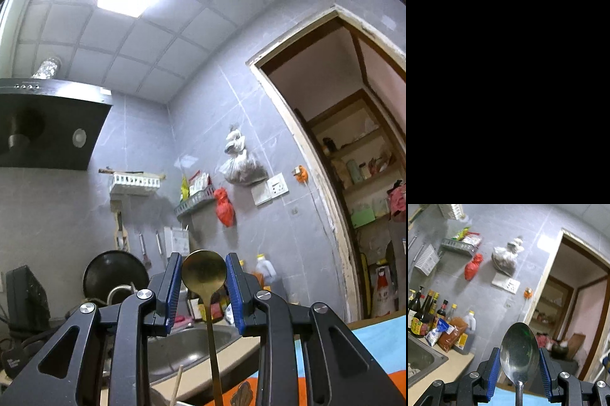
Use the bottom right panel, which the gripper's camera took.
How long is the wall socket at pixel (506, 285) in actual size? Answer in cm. 17.8 cm
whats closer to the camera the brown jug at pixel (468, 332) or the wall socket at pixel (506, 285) the brown jug
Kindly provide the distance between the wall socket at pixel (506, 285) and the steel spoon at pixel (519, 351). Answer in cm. 72.6 cm
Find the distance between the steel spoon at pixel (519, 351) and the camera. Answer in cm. 11.6 cm
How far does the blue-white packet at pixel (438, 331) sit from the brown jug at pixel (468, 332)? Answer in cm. 17.5 cm
